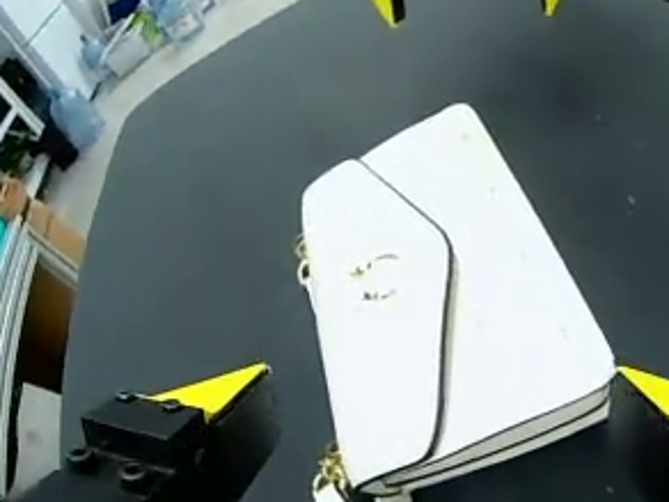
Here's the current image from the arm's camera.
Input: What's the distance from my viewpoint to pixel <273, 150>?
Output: That's 18.9 in.
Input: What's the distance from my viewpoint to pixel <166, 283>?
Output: That's 17.8 in.
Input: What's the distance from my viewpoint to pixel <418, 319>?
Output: That's 9.3 in.
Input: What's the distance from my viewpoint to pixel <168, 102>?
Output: That's 27.9 in.
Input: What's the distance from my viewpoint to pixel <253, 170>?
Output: That's 18.9 in.
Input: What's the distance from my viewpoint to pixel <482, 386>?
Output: That's 8.0 in.
